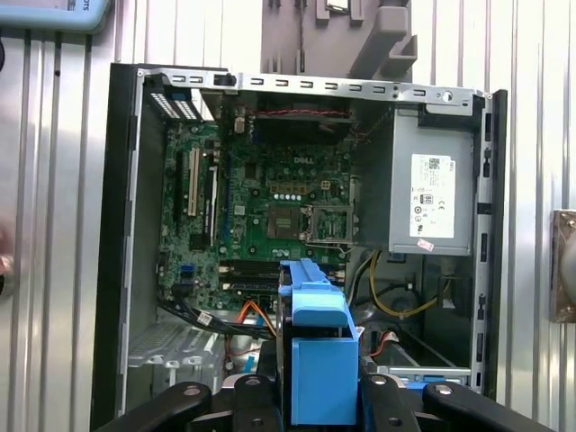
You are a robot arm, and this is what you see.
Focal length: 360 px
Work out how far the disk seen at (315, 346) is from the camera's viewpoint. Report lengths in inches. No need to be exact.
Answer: 4 inches
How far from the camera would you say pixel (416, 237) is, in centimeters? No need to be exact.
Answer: 33 centimeters
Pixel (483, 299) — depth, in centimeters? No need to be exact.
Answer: 32 centimeters
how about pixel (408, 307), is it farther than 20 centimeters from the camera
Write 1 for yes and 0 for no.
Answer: 1
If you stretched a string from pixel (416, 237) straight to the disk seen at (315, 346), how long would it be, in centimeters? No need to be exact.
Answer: 25 centimeters
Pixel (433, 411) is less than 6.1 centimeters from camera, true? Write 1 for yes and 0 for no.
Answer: 0
